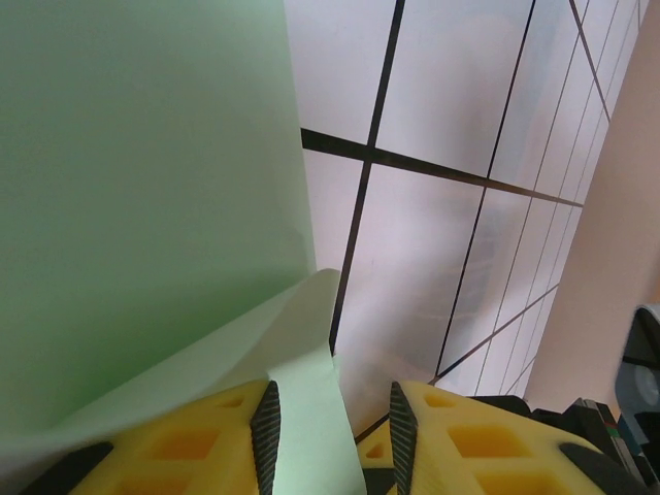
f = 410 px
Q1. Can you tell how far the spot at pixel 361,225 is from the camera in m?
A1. 0.112 m.

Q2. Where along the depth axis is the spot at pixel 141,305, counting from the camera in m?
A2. 0.066 m.

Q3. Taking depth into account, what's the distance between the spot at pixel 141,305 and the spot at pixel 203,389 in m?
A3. 0.023 m.

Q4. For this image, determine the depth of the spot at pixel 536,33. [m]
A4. 0.183 m.

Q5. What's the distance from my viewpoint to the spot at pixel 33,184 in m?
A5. 0.050 m.

